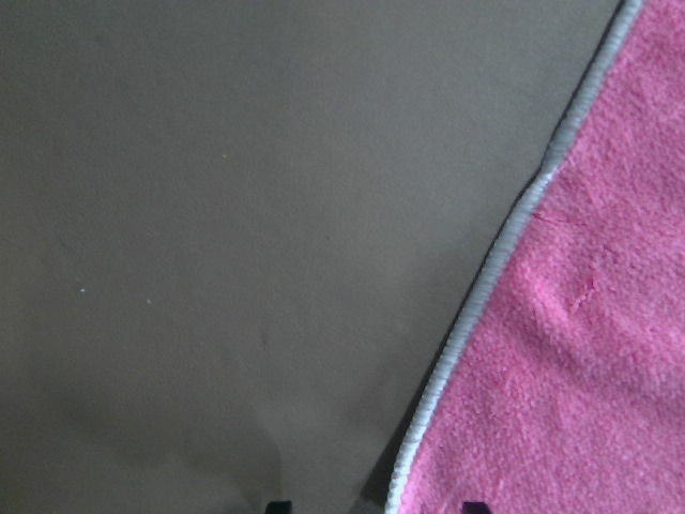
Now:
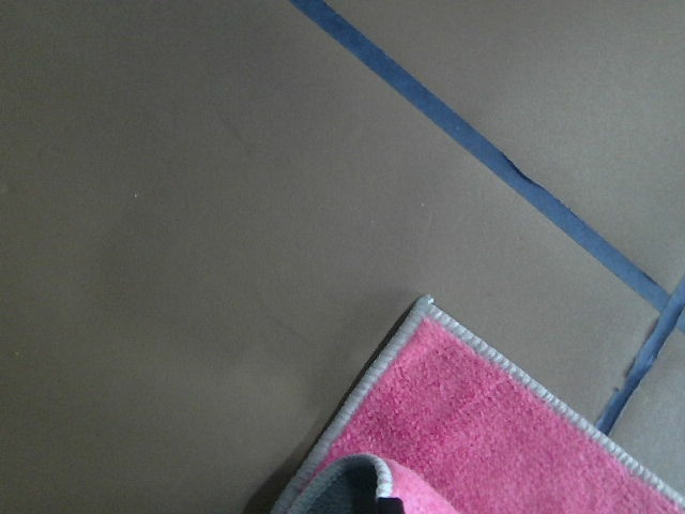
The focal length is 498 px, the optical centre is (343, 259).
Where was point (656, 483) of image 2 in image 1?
out of view
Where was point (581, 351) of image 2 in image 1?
out of view
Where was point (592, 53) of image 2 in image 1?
out of view
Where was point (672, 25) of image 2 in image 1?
out of view
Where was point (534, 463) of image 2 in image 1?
out of view
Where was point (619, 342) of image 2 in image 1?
out of view
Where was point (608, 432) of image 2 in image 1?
out of view
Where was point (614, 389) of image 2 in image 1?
out of view
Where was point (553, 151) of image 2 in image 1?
out of view
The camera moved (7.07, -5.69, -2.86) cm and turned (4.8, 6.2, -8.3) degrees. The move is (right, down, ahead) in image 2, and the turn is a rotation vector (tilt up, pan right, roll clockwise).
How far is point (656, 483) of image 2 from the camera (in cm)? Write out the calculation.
Match in image 1: out of view, so can't triangulate
Estimated depth ≈ 23.1 cm
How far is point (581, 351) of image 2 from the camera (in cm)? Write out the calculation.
Match in image 1: out of view, so can't triangulate
Estimated depth ≈ 23.0 cm
